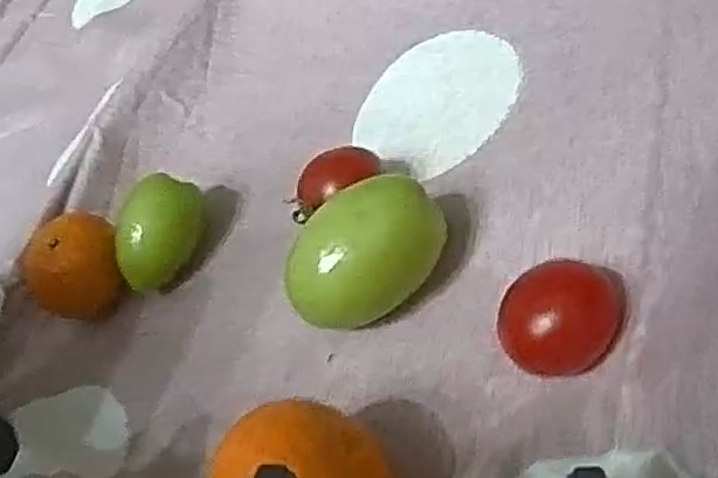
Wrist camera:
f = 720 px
(1) Someone behind the camera has a finger on the green fruit at (370, 246). Should I tell them to slide it left or right to reach the tomato at (564, 309)?
Solution: Right.
(2) If the green fruit at (370, 246) tows the tomato at (564, 309) behind it, which way is the pair heading in the image, right or left?
Solution: Left.
